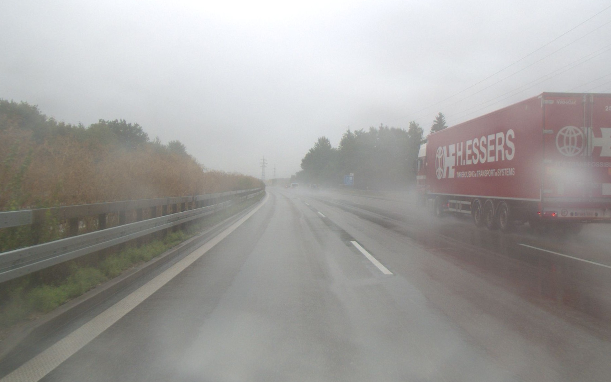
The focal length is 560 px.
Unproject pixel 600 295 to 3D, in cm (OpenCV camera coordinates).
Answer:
(770, 259, 1457)

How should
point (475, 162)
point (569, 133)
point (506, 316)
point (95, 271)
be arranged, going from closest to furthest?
1. point (506, 316)
2. point (95, 271)
3. point (569, 133)
4. point (475, 162)

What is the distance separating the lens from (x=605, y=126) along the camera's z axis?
14.5 meters

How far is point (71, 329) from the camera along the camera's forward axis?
5.86 metres

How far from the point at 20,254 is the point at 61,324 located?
4.97 ft

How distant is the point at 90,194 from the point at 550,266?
37.6 ft

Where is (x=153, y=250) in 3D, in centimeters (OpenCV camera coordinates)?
(-309, 115, 1136)

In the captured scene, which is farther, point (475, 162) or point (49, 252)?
point (475, 162)

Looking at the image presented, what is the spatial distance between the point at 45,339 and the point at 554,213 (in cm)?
1296

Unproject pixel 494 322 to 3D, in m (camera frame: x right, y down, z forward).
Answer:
(2.15, 1.42, 6.35)

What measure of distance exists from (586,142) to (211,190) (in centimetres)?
1485

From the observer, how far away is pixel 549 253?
43.8 feet

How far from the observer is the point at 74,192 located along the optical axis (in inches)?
404

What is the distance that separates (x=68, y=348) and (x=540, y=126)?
1418 cm

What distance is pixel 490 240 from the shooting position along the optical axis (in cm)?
1518

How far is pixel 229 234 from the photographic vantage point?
17487mm

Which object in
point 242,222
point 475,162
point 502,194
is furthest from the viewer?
point 242,222

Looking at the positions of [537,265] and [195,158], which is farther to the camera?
[195,158]

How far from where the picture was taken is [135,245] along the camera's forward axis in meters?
12.4

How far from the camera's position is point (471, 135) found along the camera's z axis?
21982mm

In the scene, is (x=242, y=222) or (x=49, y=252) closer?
(x=49, y=252)

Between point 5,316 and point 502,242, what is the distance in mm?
12380

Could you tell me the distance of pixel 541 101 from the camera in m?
14.7
